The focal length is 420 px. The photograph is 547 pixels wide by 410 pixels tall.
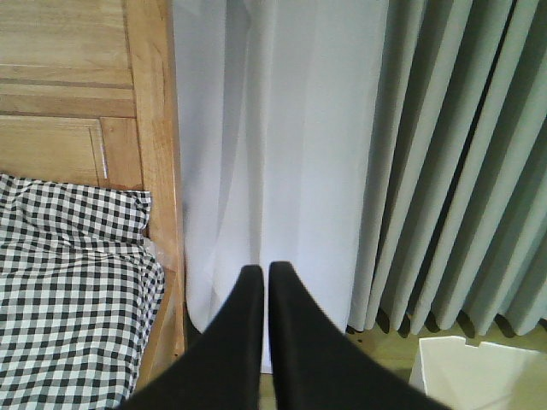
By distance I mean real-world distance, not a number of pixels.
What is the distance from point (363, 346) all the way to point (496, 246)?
1.578 feet

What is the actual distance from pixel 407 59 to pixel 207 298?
688 mm

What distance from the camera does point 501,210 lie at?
3.645 feet

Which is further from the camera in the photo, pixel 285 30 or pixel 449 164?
pixel 449 164

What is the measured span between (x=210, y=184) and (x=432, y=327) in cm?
89.8

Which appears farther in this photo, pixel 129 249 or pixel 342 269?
pixel 342 269

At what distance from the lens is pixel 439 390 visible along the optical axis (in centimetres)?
76.8

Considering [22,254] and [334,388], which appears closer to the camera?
[334,388]

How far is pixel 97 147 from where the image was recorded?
78.4 centimetres

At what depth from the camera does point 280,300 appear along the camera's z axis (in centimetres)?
9.4

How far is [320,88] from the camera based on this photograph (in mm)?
843

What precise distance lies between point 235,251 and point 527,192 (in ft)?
2.510

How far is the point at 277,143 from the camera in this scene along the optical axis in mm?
852

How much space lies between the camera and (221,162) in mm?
927

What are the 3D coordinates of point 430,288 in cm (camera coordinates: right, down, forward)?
(46.7, 28.5, 120.3)

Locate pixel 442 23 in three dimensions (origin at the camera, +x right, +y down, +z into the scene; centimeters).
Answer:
(35.7, -33.1, 86.0)

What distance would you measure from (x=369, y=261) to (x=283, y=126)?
0.507m

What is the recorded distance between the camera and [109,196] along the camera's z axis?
80.6 centimetres

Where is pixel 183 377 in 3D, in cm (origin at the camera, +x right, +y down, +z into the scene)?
(-1.3, 3.1, 6.9)

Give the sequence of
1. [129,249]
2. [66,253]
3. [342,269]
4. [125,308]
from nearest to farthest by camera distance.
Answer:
[125,308] < [66,253] < [129,249] < [342,269]

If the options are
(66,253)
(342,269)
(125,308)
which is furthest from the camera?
(342,269)

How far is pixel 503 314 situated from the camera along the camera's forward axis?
53.71 inches

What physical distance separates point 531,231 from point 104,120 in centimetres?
107.6
